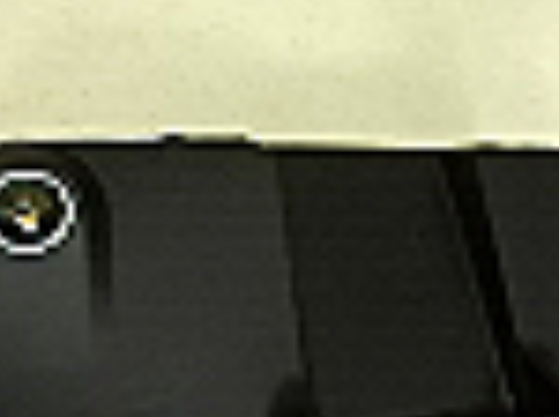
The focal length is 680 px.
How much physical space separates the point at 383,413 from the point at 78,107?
0.490 m

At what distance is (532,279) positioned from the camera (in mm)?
576

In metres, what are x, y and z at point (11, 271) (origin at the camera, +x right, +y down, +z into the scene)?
(-0.169, 0.040, 0.472)

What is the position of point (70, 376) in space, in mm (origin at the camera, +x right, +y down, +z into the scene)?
(-131, 108, 467)

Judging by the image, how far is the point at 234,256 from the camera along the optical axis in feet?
1.680

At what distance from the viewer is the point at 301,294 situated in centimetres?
54.8

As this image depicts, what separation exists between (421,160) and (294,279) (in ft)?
0.604

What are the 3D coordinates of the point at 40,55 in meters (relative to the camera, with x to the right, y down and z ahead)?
(-0.264, -0.174, 0.812)

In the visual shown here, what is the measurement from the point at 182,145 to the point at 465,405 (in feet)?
1.020

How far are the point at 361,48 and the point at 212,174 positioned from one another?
45.8cm

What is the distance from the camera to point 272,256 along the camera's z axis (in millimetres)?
518

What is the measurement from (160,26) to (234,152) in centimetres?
37.9

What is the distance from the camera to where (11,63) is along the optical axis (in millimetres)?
797

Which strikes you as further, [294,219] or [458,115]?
[458,115]

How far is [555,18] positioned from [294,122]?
1.591ft

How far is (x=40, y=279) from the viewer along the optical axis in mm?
477

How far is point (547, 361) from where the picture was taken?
0.551 meters

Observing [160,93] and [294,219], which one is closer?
[294,219]

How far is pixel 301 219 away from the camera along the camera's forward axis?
1.881 feet

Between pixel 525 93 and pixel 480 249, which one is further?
pixel 525 93

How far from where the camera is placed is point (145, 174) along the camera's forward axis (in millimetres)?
513
